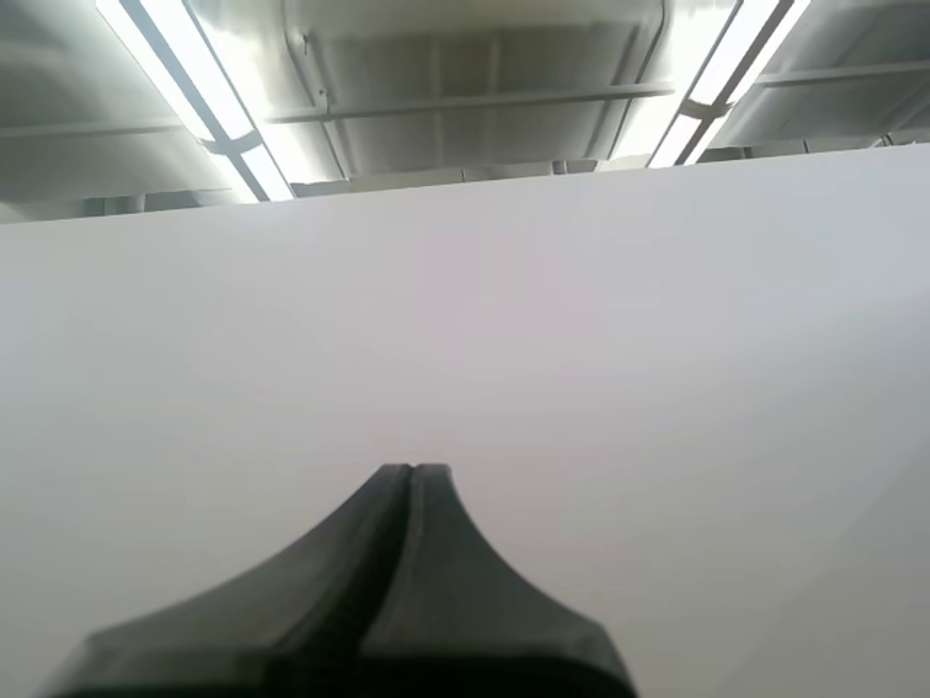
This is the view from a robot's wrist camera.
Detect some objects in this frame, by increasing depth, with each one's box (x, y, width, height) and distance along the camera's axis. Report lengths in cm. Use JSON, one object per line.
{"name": "fluorescent ceiling light", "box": [97, 0, 115, 140], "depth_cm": 175.4}
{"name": "fluorescent ceiling light", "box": [690, 0, 89, 105], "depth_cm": 182.0}
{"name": "fluorescent ceiling light", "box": [142, 0, 111, 140], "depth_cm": 213.2}
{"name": "fluorescent ceiling light", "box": [683, 112, 48, 54], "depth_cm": 230.4}
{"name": "fluorescent ceiling light", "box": [209, 153, 50, 51], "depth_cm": 232.5}
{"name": "metal ceiling pipe", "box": [754, 61, 176, 28], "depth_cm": 233.6}
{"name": "fluorescent ceiling light", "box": [241, 145, 53, 56], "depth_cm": 237.6}
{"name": "fluorescent ceiling light", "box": [648, 115, 54, 52], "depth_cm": 242.6}

